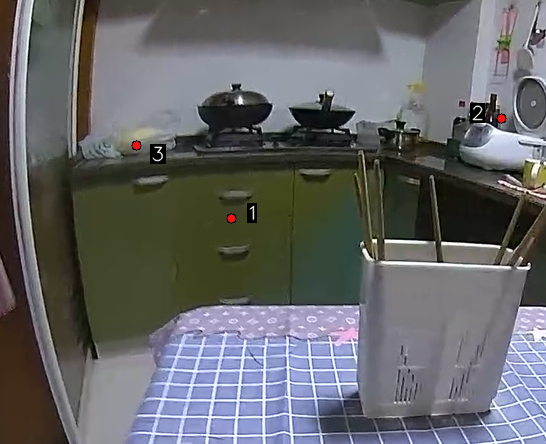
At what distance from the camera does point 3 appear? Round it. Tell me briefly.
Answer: Its depth is about 6 ft.
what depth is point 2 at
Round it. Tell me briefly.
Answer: Roughly 6 ft.
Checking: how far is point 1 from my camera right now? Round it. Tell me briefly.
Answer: Depth: 6 ft.
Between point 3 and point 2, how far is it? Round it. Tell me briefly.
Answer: roughly 5 ft
